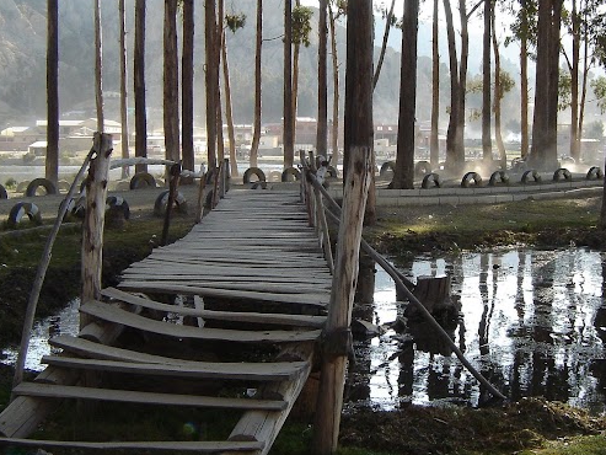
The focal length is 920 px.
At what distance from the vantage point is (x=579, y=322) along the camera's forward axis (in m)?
10.9

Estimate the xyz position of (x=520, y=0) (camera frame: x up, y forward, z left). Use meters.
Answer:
(10.35, 41.61, -9.93)

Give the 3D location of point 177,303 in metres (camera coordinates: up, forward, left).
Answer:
(-0.90, 11.03, 1.49)

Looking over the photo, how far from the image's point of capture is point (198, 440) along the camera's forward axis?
5736 mm

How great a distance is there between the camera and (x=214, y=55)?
104 ft

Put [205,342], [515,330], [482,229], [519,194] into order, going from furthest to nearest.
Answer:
[519,194]
[482,229]
[515,330]
[205,342]

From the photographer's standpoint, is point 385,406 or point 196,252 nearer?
point 385,406

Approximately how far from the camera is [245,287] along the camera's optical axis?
780 centimetres

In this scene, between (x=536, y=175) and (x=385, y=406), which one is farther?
(x=536, y=175)

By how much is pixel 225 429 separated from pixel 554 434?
2.38 meters

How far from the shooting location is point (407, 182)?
22853 millimetres

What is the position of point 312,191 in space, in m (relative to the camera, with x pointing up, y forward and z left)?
(0.46, 11.80, -0.13)

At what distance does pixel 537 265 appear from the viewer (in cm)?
1555

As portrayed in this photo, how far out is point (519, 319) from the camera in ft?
36.6

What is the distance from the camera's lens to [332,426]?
579 centimetres

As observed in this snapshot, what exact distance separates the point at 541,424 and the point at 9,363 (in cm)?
464

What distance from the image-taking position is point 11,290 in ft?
34.8

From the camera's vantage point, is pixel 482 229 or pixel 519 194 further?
pixel 519 194

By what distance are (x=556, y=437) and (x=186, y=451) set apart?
282 centimetres

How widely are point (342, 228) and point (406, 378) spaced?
3018 millimetres

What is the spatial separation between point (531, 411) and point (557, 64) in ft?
98.4

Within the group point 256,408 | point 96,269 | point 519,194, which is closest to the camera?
point 256,408

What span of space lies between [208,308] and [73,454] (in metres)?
6.47
